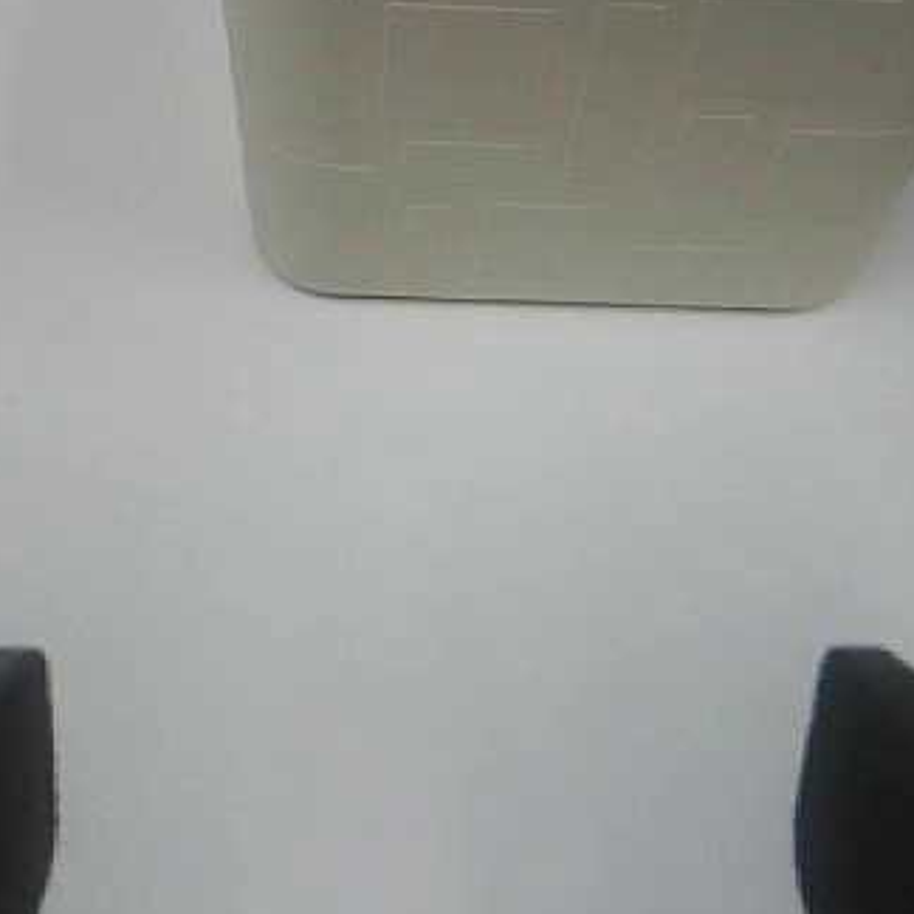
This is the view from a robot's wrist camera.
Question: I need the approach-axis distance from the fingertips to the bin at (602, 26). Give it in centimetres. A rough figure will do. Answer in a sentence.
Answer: Depth-wise, along the approach, the bin at (602, 26) lies in front of the fingers by 24 centimetres.

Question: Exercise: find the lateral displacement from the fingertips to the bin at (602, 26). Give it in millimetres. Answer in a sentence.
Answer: The left/right displacement of the bin at (602, 26) relative to the tool tip is 45 millimetres right.

